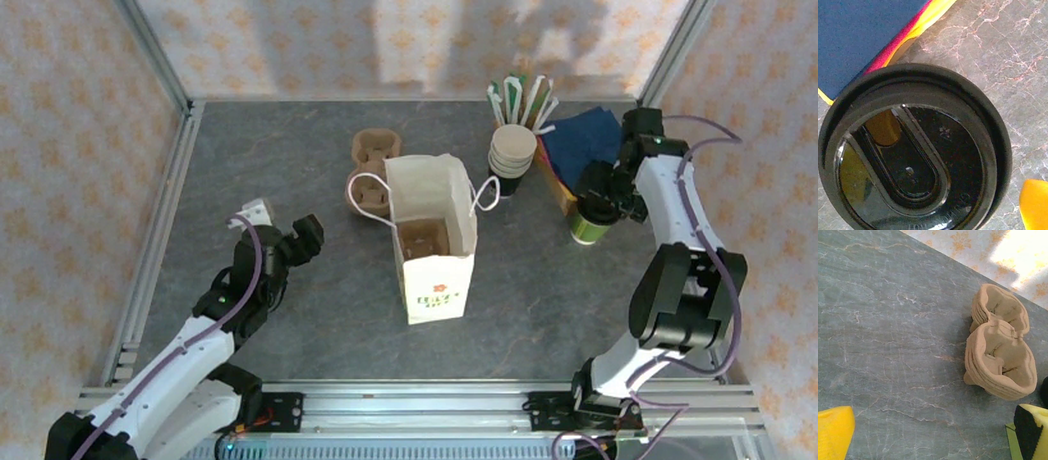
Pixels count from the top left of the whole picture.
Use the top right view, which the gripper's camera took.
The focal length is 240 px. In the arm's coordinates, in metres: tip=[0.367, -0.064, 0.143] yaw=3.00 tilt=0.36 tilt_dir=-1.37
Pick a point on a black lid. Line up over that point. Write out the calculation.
Black lid: at (913, 154)
Going straight down, the gripper lands at: (915, 182)
Gap right in the image ~ -0.001 m
Gap up in the image ~ 0.013 m
Image right, in the arm's axes = (cos(yaw), sin(yaw)) = (cos(3.00), sin(3.00)) = (-0.990, 0.141)
Image up, in the arm's axes = (-sin(yaw), cos(yaw)) = (-0.141, -0.990)
Move = gap right * image right + gap up * image up = -0.001 * (-0.990, 0.141) + 0.013 * (-0.141, -0.990) = (-0.001, -0.013) m
Target = tip + move = (0.367, -0.064) + (-0.001, -0.013) = (0.366, -0.077) m
Distance to move = sqrt((-0.001)**2 + (-0.013)**2) = 0.013 m
Lined up to begin with (within 0.02 m)? 0.013 < 0.02, so yes
